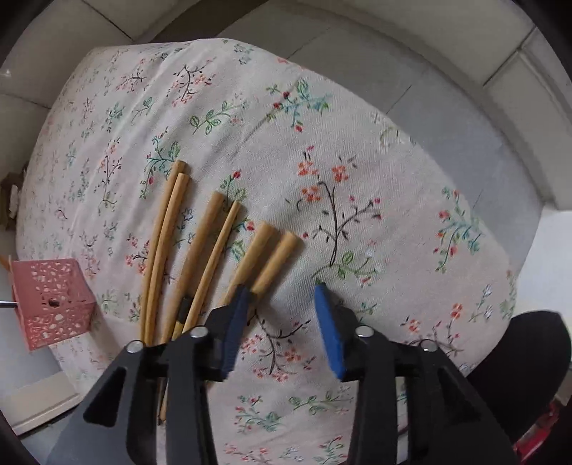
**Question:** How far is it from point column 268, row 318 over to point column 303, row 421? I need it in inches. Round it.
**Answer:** The direct distance between point column 268, row 318 and point column 303, row 421 works out to 4 in.

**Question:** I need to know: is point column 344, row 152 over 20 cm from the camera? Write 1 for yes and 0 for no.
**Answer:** 0

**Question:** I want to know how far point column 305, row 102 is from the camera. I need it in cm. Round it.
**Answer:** Looking through the camera, point column 305, row 102 is about 12 cm away.

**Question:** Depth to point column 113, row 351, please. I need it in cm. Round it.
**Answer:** Measured from the camera, point column 113, row 351 is 16 cm away.

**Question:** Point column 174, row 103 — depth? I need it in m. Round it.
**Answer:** Point column 174, row 103 has a depth from the camera of 0.14 m.

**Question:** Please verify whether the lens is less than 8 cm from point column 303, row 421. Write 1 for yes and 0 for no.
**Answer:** 0

